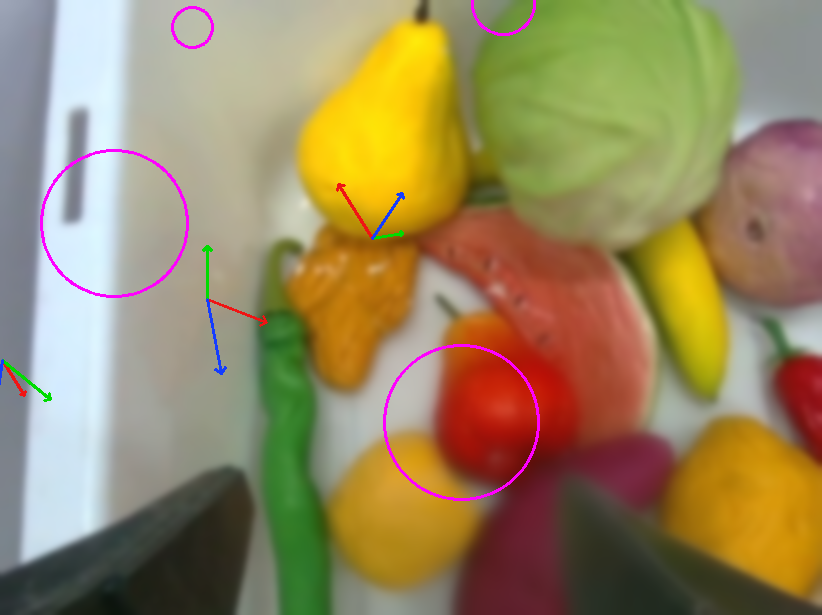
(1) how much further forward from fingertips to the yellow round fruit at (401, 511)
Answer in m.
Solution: approximately 0.060 m
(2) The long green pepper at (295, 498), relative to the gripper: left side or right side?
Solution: left
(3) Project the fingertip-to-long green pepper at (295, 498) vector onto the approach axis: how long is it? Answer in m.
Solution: approximately 0.069 m
